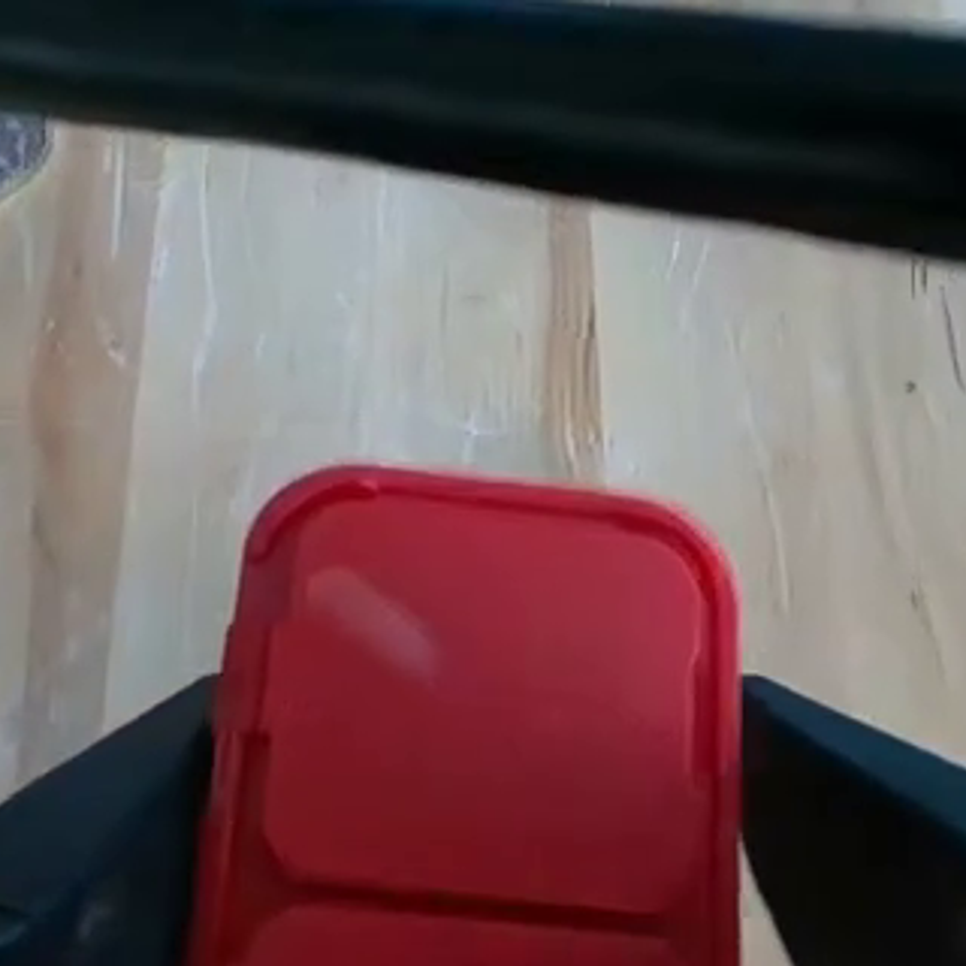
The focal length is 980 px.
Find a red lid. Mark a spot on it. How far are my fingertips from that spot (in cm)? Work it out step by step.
Where the fingertips would meet: pixel (485, 717), depth ≈ 10.9 cm
Red lid: pixel (463, 925), depth ≈ 7.8 cm
Forward = object depth − fingertip depth = 7.8 − 10.9 = -3.1 cm
Right of the fingertips ≈ -0.5 cm
Down from the fingertips ≈ 1.1 cm
Distance = √(forward² + right² + down²) = √((-3.1)² + (-0.5)² + 1.1²) = 3.3 cm
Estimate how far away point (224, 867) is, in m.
0.079
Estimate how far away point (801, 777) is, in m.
0.089
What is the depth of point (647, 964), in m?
0.078
